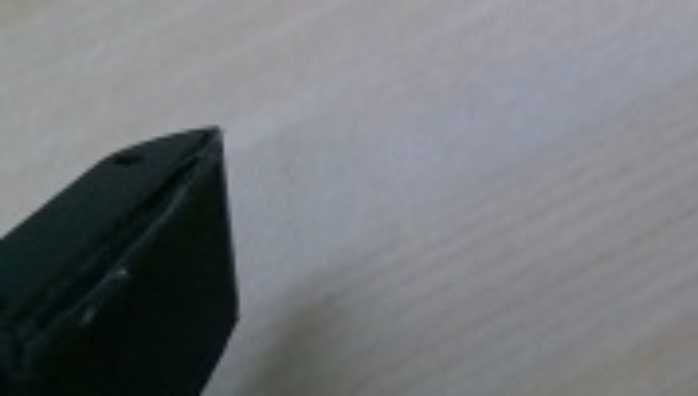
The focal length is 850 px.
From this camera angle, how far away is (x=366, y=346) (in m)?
0.11

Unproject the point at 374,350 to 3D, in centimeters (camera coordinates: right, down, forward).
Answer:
(0.4, 1.9, 11.3)

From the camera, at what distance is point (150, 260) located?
0.08 meters

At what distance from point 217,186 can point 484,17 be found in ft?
0.18

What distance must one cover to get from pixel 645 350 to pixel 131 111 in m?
0.08

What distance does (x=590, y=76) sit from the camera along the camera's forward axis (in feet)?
0.39

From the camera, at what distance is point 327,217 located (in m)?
0.12

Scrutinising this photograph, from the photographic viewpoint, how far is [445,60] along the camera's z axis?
12.5cm

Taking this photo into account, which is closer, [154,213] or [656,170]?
[154,213]

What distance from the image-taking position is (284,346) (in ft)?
0.38

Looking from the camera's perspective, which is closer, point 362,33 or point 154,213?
point 154,213

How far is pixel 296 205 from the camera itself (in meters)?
0.12

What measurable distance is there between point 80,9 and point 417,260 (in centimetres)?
6.6

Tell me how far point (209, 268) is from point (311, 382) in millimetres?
29

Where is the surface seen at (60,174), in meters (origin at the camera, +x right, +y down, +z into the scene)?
(-0.039, -0.004, 0.130)

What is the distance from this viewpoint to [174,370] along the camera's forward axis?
86 mm

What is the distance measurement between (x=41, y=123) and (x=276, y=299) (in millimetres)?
45

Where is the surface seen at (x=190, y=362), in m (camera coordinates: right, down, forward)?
(-0.015, 0.016, 0.089)

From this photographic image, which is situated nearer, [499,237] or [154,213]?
[154,213]

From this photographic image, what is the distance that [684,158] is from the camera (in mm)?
113
